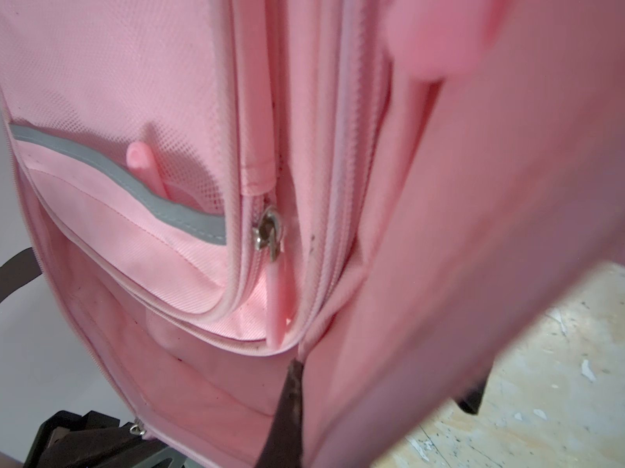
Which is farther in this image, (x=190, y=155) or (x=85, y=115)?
(x=85, y=115)

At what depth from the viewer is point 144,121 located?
8.7cm

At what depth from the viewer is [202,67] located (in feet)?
0.21

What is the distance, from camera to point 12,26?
112mm

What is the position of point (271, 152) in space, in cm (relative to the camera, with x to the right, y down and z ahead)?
(-1.1, -2.1, 7.1)

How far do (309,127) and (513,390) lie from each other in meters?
0.18

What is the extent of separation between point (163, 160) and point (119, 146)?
0.03m

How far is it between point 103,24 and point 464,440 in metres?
0.15

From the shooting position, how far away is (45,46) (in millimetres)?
102

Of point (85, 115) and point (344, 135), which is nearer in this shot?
point (344, 135)

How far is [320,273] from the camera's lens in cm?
8.1

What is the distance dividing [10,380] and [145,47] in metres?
0.71

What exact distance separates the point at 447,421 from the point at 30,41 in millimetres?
206

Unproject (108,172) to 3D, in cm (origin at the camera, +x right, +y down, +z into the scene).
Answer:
(-8.6, -2.4, 10.8)

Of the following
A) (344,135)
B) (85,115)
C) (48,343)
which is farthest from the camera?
(48,343)

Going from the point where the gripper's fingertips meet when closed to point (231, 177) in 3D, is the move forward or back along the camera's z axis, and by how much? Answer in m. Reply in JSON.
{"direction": "back", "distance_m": 0.024}

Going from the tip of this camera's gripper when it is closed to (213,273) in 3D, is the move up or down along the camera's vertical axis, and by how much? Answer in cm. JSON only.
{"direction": "up", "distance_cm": 3.5}

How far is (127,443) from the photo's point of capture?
62 mm

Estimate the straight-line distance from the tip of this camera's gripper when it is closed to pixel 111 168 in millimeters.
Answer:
114

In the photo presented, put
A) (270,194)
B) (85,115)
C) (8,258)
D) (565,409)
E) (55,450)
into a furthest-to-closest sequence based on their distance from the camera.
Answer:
(8,258) > (55,450) > (565,409) > (85,115) > (270,194)

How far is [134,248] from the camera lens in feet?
0.40

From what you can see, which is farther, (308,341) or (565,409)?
(565,409)

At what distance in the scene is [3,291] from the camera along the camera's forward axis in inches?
17.84

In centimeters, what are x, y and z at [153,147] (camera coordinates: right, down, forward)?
(-5.6, -2.8, 9.0)

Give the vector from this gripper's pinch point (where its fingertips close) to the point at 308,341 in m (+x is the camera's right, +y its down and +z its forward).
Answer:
(-0.005, -0.014, -0.004)

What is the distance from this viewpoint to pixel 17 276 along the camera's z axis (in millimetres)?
464

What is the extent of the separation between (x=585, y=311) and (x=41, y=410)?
81.6cm
